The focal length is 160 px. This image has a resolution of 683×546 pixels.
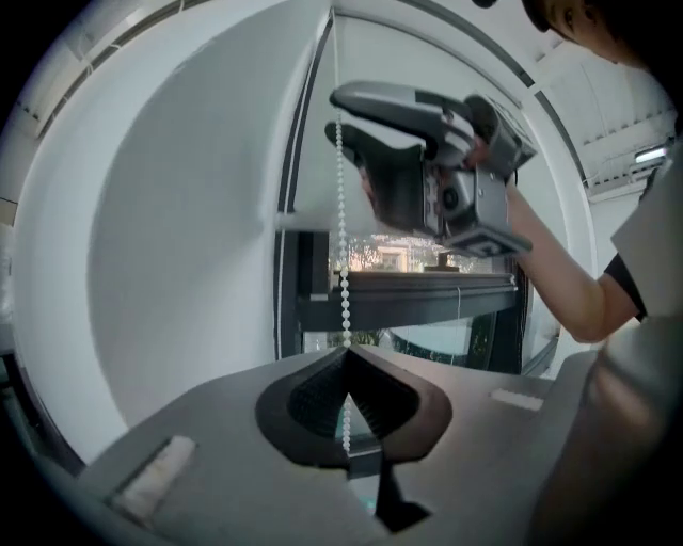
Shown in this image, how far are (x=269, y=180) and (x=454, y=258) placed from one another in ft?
1.463

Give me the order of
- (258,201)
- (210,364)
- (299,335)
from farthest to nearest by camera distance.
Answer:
(299,335) → (258,201) → (210,364)

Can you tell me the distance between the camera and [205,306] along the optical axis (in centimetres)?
7.1

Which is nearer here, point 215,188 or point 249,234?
point 215,188

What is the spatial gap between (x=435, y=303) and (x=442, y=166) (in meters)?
0.295

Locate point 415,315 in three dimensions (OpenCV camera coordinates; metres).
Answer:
(0.156, 0.093, 0.319)

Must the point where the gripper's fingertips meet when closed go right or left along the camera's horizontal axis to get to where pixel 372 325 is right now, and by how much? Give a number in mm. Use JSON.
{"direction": "right", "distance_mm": 52}

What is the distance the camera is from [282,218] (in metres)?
0.190

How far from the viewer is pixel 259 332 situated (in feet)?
0.558

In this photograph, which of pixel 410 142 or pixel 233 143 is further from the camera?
pixel 410 142

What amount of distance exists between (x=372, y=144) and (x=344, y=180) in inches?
3.58

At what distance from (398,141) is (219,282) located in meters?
0.318

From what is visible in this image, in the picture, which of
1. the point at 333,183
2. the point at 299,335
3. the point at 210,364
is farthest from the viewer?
the point at 299,335

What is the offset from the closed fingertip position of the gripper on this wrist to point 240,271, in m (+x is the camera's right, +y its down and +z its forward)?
(-0.093, -0.053, 0.011)

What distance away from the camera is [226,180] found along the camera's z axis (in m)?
0.081

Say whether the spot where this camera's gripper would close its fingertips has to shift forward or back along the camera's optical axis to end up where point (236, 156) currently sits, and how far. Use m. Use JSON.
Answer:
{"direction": "back", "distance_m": 0.024}

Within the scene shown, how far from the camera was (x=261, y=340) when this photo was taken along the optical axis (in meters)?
0.177

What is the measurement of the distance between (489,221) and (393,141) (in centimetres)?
22.9

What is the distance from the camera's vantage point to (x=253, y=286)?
15.3 cm

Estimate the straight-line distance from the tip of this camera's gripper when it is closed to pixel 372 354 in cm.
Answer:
2.3

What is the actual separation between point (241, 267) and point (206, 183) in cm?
7.6

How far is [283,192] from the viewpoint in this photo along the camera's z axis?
231mm

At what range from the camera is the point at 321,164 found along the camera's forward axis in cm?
20.1

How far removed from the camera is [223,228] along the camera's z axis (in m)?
0.088

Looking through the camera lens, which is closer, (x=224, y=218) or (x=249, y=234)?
(x=224, y=218)

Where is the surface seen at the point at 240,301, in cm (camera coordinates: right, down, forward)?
(-8.6, 2.5, 12.2)

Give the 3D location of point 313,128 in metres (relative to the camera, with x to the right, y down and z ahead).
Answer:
(-0.045, -0.222, 0.199)
